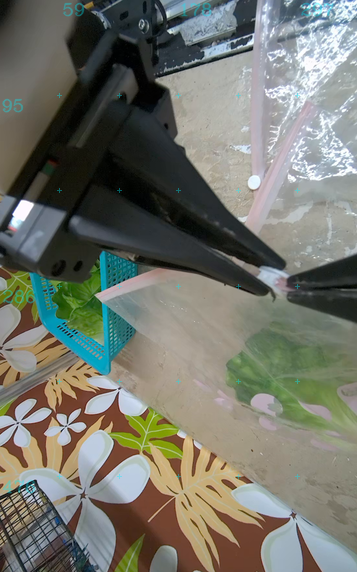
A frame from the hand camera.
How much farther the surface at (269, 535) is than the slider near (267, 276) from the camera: 32.2 cm.
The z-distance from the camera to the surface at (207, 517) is 44.2 cm.
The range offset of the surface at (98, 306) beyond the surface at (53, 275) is 30.4 cm.
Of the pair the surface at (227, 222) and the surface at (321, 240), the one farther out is the surface at (321, 240).
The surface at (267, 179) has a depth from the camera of 27.0 cm.
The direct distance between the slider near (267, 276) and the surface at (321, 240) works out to 20.5 cm.
